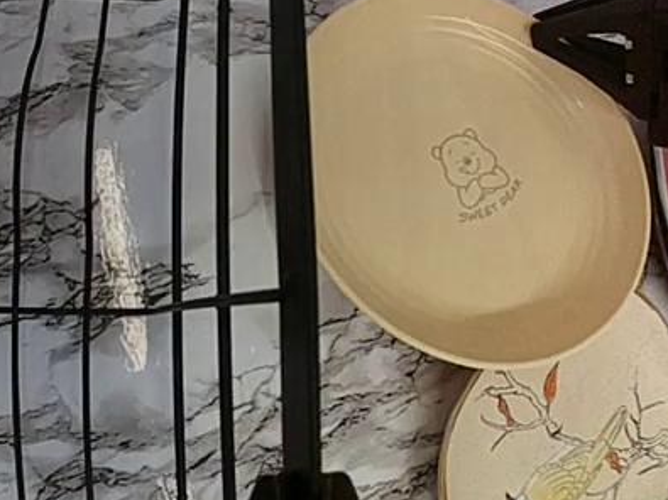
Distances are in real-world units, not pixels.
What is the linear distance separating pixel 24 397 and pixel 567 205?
0.896ft

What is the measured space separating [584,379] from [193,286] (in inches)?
8.60

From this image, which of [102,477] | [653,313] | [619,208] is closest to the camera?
[102,477]

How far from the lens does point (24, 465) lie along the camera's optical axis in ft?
0.645

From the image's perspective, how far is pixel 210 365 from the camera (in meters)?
0.233

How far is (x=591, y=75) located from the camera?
0.894 ft

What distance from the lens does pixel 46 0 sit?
22.3 centimetres

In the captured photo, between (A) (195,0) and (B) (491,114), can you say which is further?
(B) (491,114)

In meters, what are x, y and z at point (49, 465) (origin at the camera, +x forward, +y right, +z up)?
(0.201, -0.113, -0.090)

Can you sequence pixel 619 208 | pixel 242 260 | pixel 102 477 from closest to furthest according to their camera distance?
pixel 102 477 < pixel 242 260 < pixel 619 208

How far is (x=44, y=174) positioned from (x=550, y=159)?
0.249 m

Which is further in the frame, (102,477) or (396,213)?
(396,213)

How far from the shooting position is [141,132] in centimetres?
23.4

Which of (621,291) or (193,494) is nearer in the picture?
(193,494)

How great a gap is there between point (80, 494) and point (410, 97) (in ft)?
0.784

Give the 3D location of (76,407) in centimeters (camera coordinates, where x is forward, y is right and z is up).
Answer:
(20.9, -10.2, -6.5)

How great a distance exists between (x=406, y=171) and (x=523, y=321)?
9.1 cm

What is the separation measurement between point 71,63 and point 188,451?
0.579 ft

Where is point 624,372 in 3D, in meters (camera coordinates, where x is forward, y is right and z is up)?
(0.312, 0.176, -0.076)

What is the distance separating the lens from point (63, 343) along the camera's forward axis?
0.211 m

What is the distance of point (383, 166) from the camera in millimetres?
267

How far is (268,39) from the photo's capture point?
264mm

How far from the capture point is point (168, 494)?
218 millimetres
